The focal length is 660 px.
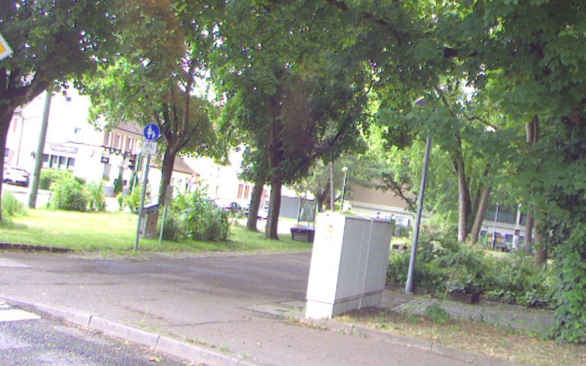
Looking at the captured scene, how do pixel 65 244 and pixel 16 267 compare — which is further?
pixel 65 244

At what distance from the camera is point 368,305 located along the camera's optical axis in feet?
31.6

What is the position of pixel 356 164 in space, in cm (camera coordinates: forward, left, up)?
(5595, -552, 150)

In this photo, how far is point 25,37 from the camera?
15.2 metres

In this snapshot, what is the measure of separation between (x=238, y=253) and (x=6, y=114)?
23.1ft

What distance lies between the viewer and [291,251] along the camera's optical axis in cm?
2359

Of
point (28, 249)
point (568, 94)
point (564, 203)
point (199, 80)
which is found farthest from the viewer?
point (199, 80)

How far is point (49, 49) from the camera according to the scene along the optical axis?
1515 cm

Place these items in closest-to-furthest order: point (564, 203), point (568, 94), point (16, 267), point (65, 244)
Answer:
point (568, 94) → point (564, 203) → point (16, 267) → point (65, 244)

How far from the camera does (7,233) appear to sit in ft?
50.6

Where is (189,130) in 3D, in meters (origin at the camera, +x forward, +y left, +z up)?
(33.75, 4.98, 2.52)

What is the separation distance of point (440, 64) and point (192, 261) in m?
8.16

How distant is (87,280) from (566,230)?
694cm

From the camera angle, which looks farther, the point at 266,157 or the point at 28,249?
the point at 266,157

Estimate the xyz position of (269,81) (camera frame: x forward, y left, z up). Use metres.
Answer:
(21.85, 0.70, 3.18)

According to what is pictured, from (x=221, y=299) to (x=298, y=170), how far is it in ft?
58.2

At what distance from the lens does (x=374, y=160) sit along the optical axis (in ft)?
185

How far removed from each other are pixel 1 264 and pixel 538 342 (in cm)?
801

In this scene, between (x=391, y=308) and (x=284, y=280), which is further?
(x=284, y=280)

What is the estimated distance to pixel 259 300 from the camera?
1023 cm

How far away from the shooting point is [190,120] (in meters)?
31.9

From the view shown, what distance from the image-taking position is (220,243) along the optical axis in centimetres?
2141

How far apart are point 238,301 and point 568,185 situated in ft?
16.3
